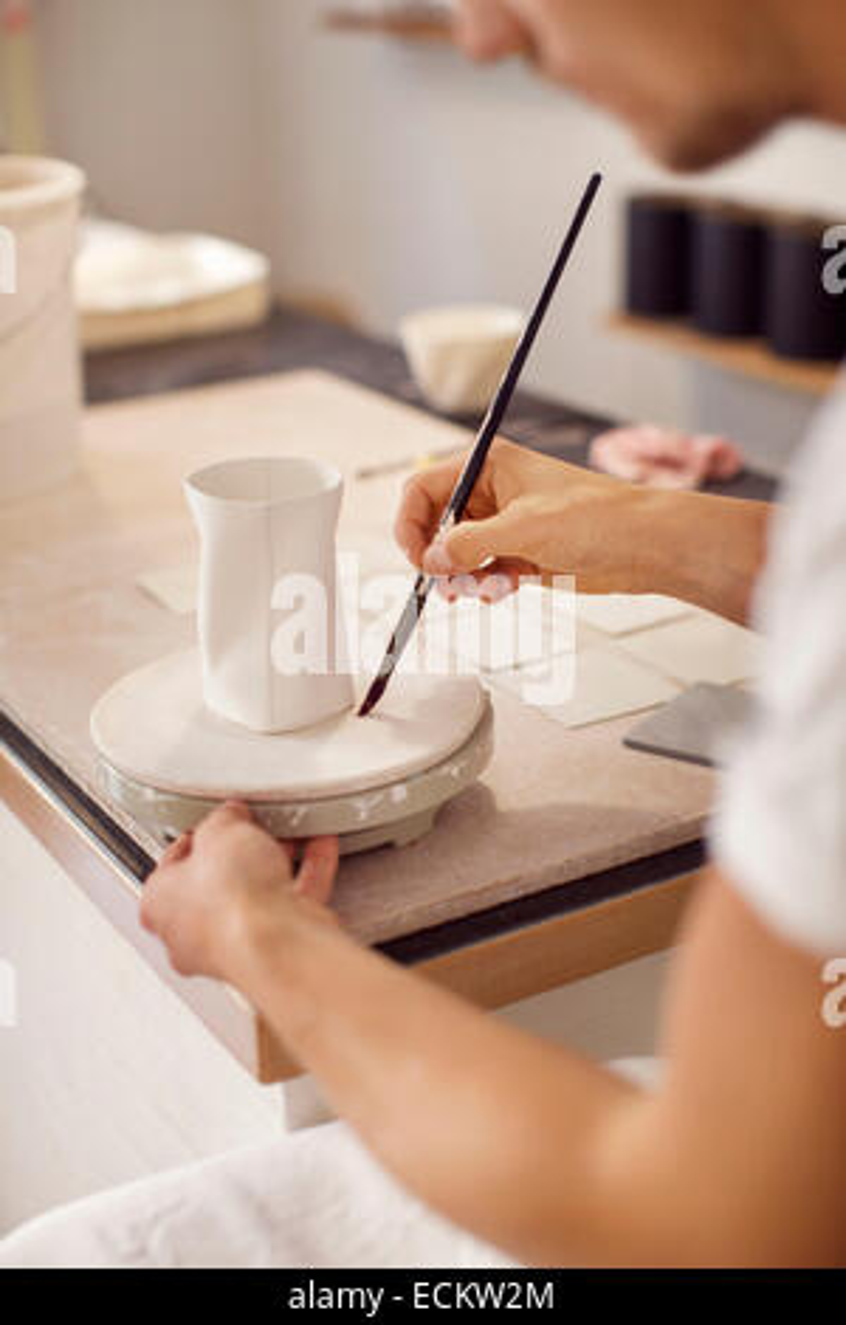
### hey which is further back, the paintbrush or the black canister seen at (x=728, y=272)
black canister

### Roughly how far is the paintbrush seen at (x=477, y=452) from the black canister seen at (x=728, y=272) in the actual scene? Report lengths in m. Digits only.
1.38

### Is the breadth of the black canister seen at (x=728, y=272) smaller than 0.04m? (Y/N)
N

